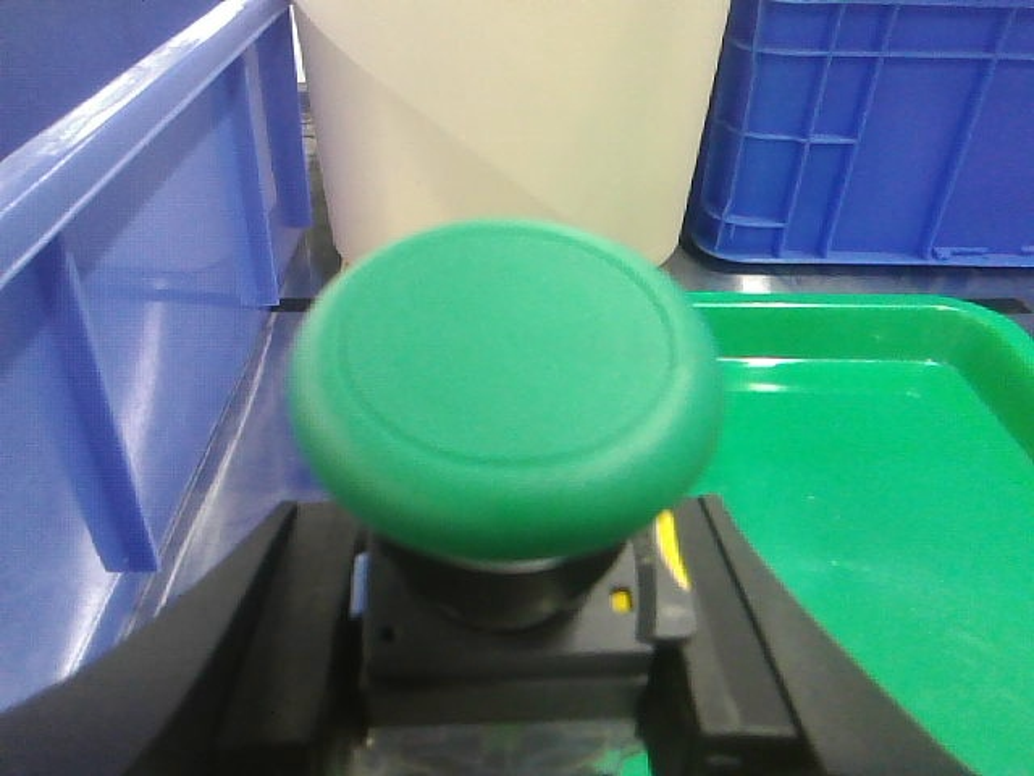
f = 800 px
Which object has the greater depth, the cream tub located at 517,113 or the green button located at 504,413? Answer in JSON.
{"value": "cream tub"}
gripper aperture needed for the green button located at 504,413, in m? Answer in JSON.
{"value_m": 0.040}
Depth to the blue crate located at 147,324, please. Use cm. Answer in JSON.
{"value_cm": 30.3}
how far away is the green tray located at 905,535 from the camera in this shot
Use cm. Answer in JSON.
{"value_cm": 33.0}
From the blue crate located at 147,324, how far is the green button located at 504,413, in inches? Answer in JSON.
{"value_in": 10.5}
